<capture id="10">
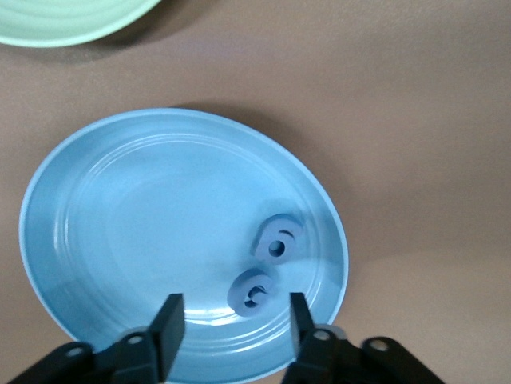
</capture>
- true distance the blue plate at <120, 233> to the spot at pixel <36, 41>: 5 inches.
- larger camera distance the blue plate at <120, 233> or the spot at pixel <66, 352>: The blue plate at <120, 233>.
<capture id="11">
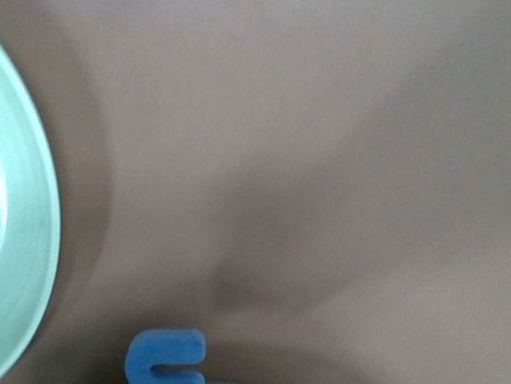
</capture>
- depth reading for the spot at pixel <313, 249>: 8 inches.
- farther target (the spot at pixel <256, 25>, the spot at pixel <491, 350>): The spot at pixel <491, 350>.
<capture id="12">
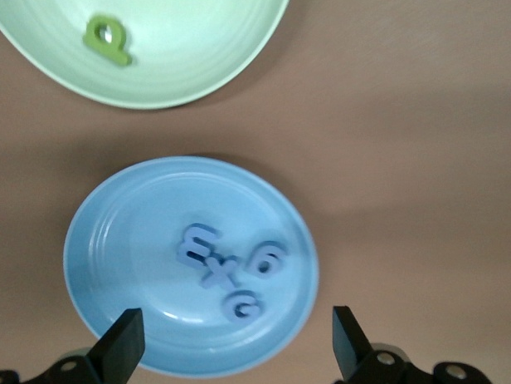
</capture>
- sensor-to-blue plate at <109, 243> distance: 10 inches.
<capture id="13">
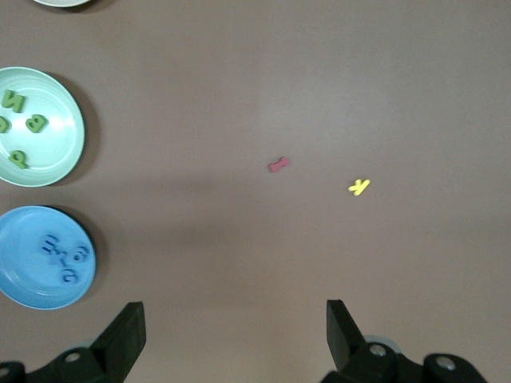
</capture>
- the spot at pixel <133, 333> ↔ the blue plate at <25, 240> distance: 23 inches.
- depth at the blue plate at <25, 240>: 22 inches.
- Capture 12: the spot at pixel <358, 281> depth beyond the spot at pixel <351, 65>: 2 inches.
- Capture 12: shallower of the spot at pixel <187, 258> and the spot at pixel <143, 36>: The spot at pixel <143, 36>.
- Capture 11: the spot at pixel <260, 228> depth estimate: 8 inches.
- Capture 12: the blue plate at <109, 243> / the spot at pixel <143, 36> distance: 6 inches.
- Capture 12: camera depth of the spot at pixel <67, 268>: 9 inches.
